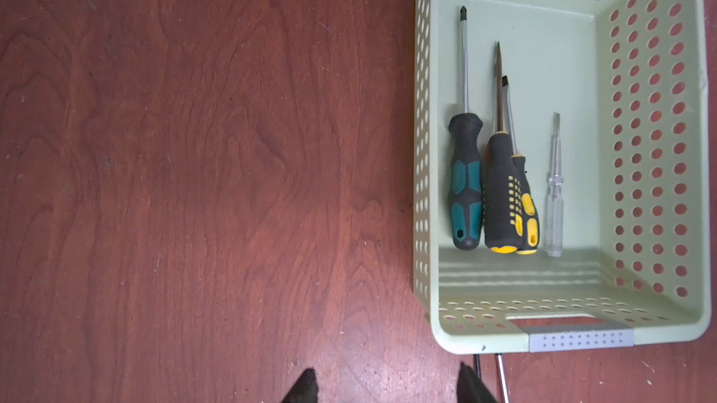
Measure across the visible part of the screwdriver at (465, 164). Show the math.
Actual size ≈ 21.2 cm
Edge pixels: (465, 7), (465, 250)
Size in pixels = 250 - 7 = 243 px
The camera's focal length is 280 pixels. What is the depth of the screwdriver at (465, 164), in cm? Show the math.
Distance = focal length * actual size / size in pixels = 280 * 21.2 / 243 = 24.4 cm
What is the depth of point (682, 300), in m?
0.216
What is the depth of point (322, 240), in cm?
24.4
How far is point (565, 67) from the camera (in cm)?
28.5
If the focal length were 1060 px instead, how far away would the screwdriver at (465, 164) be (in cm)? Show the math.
Distance = focal length * actual size / size in pixels = 1060 * 21.2 / 243 = 92.5 cm
